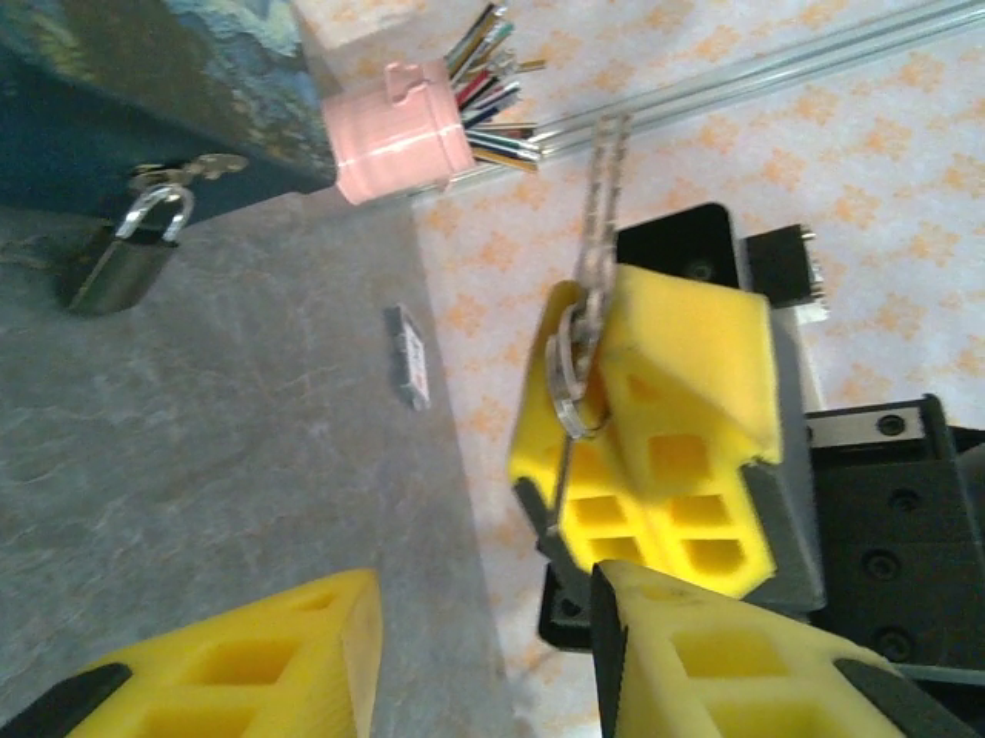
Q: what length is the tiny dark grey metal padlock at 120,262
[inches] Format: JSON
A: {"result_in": 2.1}
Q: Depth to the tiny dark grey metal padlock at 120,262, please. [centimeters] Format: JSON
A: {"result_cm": 19.3}
